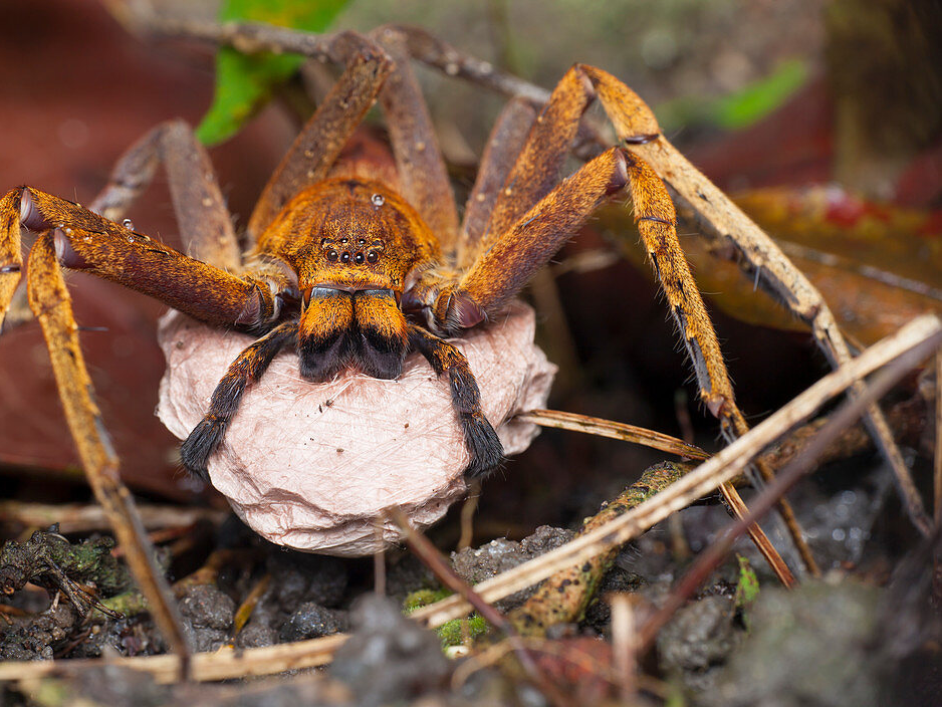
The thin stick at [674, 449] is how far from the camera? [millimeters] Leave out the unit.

53

